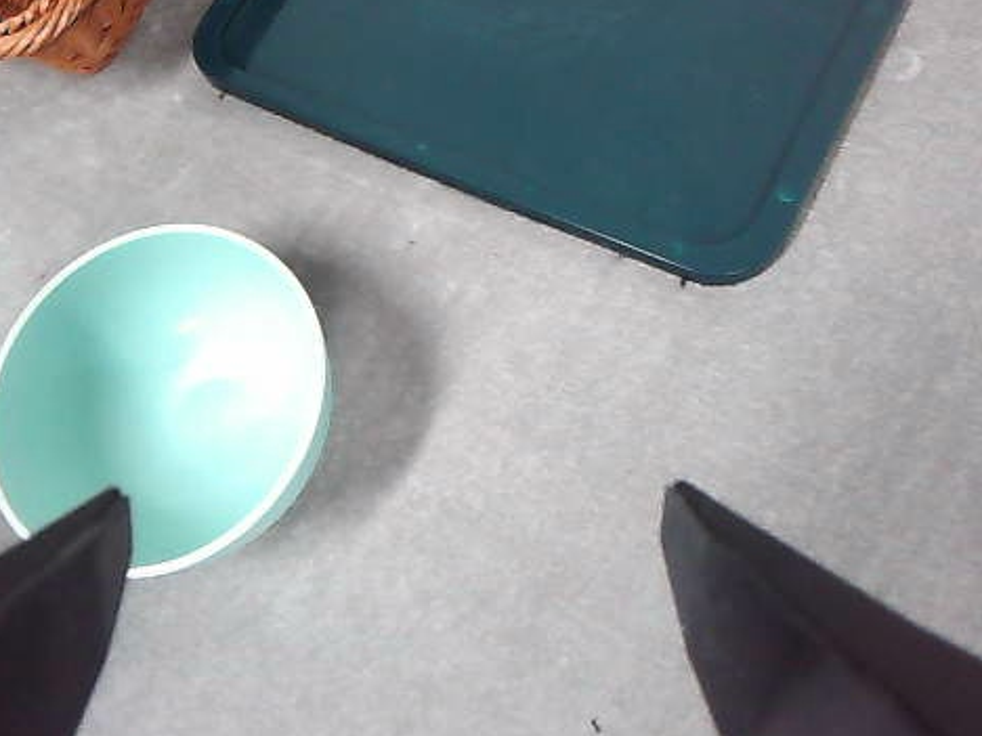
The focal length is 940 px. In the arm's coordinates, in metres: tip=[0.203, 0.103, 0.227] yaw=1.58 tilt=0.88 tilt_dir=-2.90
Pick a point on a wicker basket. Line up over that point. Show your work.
Wicker basket: pixel (70, 13)
Going straight down, the gripper lands at: (572, 671)
Gap right in the picture ≈ -0.175 m
Gap up in the picture ≈ 0.246 m
Picture right, in the arm's axes = (cos(yaw), sin(yaw)) = (cos(1.58), sin(1.58)) = (-0.009, 1.000)
Picture up, in the arm's axes = (-sin(yaw), cos(yaw)) = (-1.000, -0.009)
Move = gap right * picture right + gap up * picture up = -0.175 * (-0.009, 1.000) + 0.246 * (-1.000, -0.009) = (-0.244, -0.177) m
Goal = tip + move = (0.203, 0.103) + (-0.244, -0.177) = (-0.041, -0.074) m
Distance to move = sqrt((-0.244)^2 + (-0.177)^2) = 0.301 m
Lined up before the move (within 0.02 m)? 0.301 >= 0.02, so no
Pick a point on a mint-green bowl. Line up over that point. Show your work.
Mint-green bowl: pixel (162, 374)
Going straight down, the gripper lands at: (572, 671)
Gap right in the picture ≈ -0.151 m
Gap up in the picture ≈ 0.111 m
Picture right, in the arm's axes = (cos(yaw), sin(yaw)) = (cos(1.58), sin(1.58)) = (-0.009, 1.000)
Picture up, in the arm's axes = (-sin(yaw), cos(yaw)) = (-1.000, -0.009)
Move = gap right * picture right + gap up * picture up = -0.151 * (-0.009, 1.000) + 0.111 * (-1.000, -0.009) = (-0.110, -0.152) m
Goal = tip + move = (0.203, 0.103) + (-0.110, -0.152) = (0.093, -0.049) m
Distance to move = sqrt((-0.110)^2 + (-0.152)^2) = 0.188 m
Lined up before the move (within 0.02 m)? 0.188 >= 0.02, so no
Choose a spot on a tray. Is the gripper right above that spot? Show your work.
Tray: pixel (620, 51)
Going straight down, the gripper lands at: (572, 671)
Gap right in the picture ≈ 0.039 m
Gap up in the picture ≈ 0.231 m
Picture right, in the arm's axes = (cos(yaw), sin(yaw)) = (cos(1.58), sin(1.58)) = (-0.009, 1.000)
Picture up, in the arm's axes = (-sin(yaw), cos(yaw)) = (-1.000, -0.009)
Move = gap right * picture right + gap up * picture up = 0.039 * (-0.009, 1.000) + 0.231 * (-1.000, -0.009) = (-0.231, 0.037) m
Goal = tip + move = (0.203, 0.103) + (-0.231, 0.037) = (-0.028, 0.140) m
Distance to move = sqrt((-0.231)^2 + 0.037^2) = 0.234 m
Lined up (within 0.02 m)? 0.234 >= 0.02, so no
